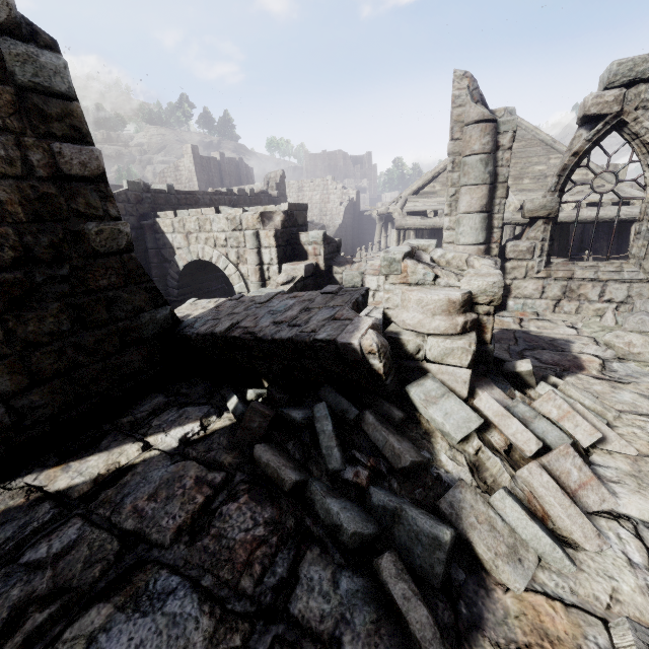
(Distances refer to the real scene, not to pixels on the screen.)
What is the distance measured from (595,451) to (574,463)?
74 centimetres

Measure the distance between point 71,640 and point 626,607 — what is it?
3696 millimetres

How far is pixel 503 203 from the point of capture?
24.5ft

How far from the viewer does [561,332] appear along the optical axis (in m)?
6.78

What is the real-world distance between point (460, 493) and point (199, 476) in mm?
2622

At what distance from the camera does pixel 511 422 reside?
318 cm

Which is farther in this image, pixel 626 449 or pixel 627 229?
pixel 627 229

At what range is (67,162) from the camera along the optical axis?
13.1 ft

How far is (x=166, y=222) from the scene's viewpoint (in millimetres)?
11070

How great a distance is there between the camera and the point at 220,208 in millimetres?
10117

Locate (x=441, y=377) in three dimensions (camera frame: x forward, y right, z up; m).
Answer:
(3.63, 1.31, -0.60)

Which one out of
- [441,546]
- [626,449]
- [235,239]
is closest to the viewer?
[441,546]

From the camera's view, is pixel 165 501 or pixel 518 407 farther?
pixel 518 407

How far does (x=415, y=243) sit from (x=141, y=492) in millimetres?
4649

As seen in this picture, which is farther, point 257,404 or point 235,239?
point 235,239

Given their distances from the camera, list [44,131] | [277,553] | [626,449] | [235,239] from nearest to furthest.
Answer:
[277,553] < [626,449] < [44,131] < [235,239]

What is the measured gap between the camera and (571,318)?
7398 mm

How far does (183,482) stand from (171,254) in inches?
387

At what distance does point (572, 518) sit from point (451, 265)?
3.23m

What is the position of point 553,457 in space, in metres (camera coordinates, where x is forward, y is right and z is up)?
(3.08, 2.17, -1.26)

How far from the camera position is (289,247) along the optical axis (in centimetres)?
1013

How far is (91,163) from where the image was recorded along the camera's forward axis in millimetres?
4250

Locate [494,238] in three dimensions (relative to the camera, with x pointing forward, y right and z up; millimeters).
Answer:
(7754, 4059, 2048)
